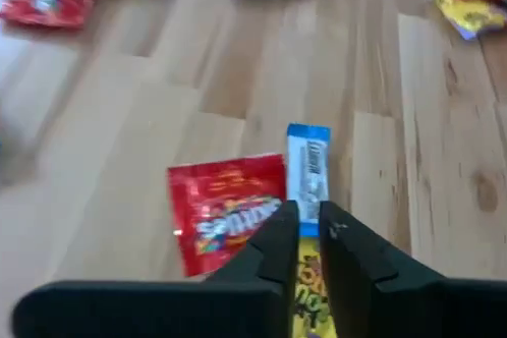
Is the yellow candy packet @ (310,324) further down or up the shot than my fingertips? Down
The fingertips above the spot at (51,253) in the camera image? Yes
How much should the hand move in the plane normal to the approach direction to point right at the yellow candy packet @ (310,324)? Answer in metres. Right: 0.006 m, then down: 0.097 m
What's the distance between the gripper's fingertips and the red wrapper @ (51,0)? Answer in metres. 0.316 m
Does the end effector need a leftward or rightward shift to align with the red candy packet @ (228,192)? Left
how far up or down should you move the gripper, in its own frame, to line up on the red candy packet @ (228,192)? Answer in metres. Down: 0.041 m
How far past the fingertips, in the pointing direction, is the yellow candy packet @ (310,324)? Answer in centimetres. 4.8 cm
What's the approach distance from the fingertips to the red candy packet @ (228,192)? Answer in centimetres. 10.6 cm
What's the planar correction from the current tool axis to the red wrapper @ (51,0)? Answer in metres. Left: 0.211 m, then up: 0.090 m
